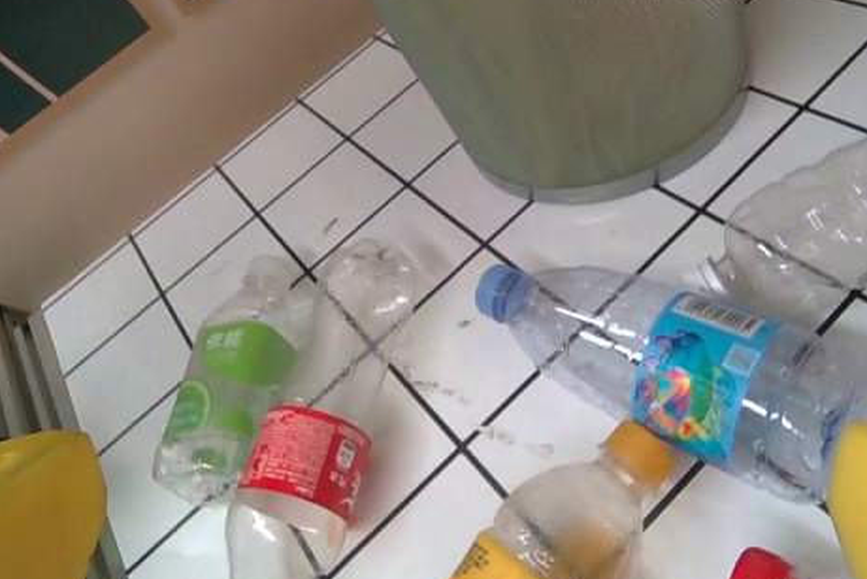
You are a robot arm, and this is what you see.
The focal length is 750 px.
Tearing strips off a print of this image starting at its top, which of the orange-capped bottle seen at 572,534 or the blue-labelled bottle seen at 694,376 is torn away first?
the blue-labelled bottle

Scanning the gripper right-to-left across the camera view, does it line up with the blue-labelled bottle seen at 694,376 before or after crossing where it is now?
before

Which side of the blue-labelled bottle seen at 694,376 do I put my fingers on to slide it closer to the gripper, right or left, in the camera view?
right

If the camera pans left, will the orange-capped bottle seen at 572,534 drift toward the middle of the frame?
no

